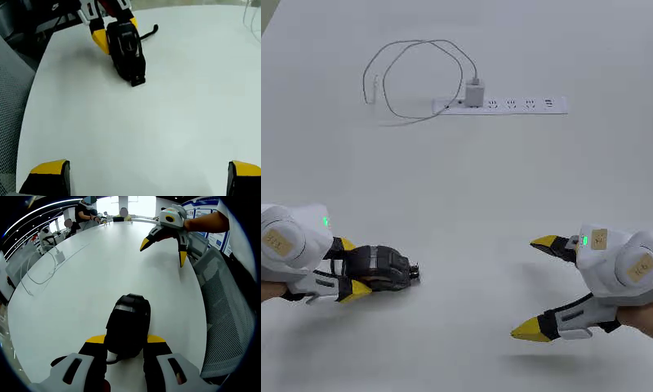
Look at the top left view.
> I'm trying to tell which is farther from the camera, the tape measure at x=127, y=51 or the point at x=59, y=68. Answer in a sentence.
The farther one is the point at x=59, y=68.
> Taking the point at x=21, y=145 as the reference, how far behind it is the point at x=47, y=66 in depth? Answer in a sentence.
The point at x=47, y=66 is farther by 142mm.
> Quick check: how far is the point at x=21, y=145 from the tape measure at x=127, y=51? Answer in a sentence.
That's roughly 219mm.
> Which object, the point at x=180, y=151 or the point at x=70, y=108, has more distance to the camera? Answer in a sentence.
The more distant is the point at x=70, y=108.
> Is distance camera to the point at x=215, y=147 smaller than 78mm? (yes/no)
no
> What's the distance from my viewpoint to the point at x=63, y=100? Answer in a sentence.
I'd say 253mm.
